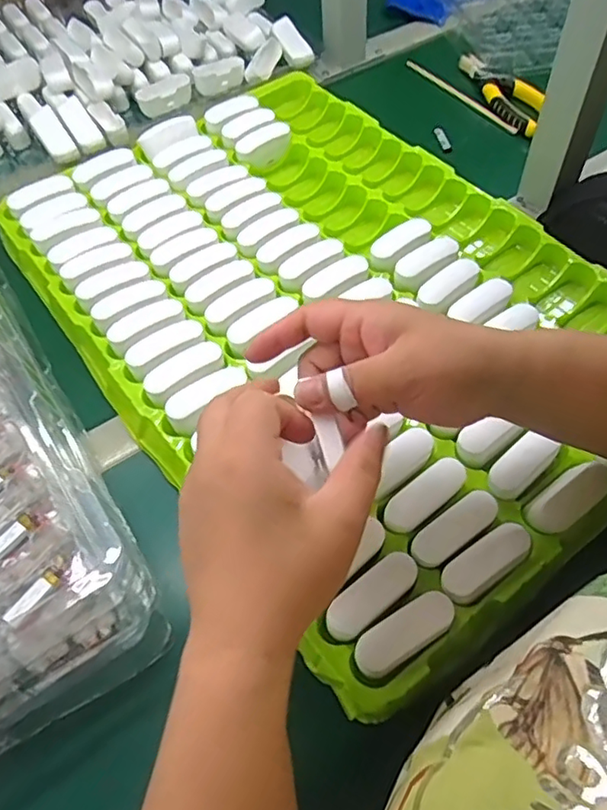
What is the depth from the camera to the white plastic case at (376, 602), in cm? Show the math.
Edge pixels: (328, 633), (413, 559)
True size across the line of sight ≈ 7.0 cm
Apparent size = √((413 - 328)² + (633 - 559)²) = 113 px
Focal length ≈ 590 px
Distance = focal length · true size / apparent size = 590 · 7.0 / 113 = 36.5 cm
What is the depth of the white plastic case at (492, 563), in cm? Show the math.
Edge pixels: (446, 594), (525, 529)
True size across the line of sight ≈ 6.4 cm
Apparent size = √((525 - 446)² + (594 - 529)²) = 102 px
Distance = focal length · true size / apparent size = 590 · 6.4 / 102 = 37.0 cm
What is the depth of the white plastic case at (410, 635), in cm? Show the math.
Edge pixels: (357, 669), (451, 601)
True size across the line of sight ≈ 7.0 cm
Apparent size = √((451 - 357)² + (669 - 601)²) = 116 px
Distance = focal length · true size / apparent size = 590 · 7.0 / 116 = 35.6 cm
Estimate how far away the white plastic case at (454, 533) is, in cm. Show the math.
Edge pixels: (415, 560), (494, 498)
True size across the line of sight ≈ 6.7 cm
Apparent size = √((494 - 415)² + (560 - 498)²) = 100 px
Distance = focal length · true size / apparent size = 590 · 6.7 / 100 = 39.5 cm
